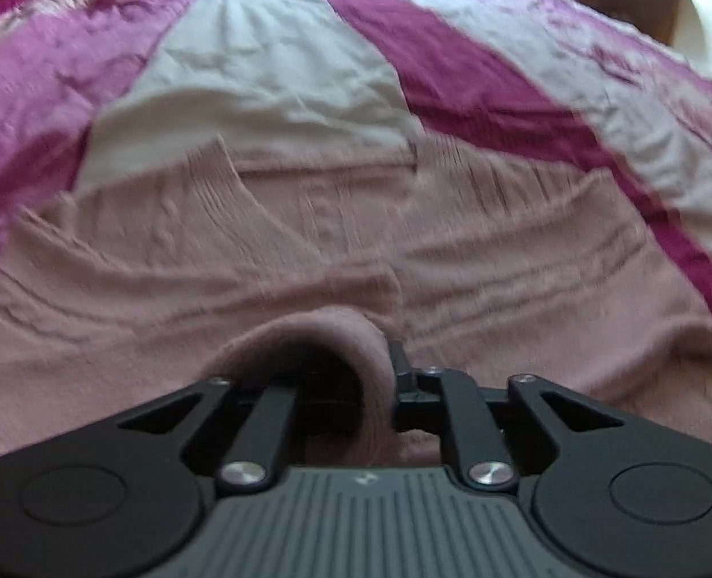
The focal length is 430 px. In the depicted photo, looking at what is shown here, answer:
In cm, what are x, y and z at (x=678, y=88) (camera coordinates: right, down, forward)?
(54.5, -32.3, 50.0)

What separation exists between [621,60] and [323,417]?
81.3 centimetres

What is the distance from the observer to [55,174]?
0.909 ft

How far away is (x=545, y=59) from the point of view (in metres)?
0.492

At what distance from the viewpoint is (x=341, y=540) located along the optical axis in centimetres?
5.0

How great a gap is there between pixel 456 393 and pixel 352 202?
0.195 meters

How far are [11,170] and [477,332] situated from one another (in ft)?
1.226

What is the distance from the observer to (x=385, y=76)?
0.381 metres

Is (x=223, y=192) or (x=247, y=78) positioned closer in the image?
(x=223, y=192)

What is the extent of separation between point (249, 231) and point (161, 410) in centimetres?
17.4

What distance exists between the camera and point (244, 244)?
236 mm

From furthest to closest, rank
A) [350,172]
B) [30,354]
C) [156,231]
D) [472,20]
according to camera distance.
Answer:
[472,20] → [350,172] → [156,231] → [30,354]

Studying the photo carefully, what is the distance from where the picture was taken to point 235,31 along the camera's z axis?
509 mm

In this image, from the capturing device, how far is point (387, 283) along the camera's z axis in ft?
0.620

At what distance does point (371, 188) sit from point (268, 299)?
0.129m

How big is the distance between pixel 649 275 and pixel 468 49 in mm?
426

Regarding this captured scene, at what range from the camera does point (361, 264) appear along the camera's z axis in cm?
21.0

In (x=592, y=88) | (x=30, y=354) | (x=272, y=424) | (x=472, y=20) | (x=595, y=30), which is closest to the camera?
(x=272, y=424)

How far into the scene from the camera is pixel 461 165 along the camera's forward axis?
0.290m

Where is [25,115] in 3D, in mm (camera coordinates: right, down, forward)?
(-378, -183, 341)

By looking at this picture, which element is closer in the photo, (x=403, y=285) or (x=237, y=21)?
(x=403, y=285)

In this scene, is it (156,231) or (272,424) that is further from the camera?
(156,231)

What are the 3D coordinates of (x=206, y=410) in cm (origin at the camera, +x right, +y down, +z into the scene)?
(-3.0, 2.5, 8.0)
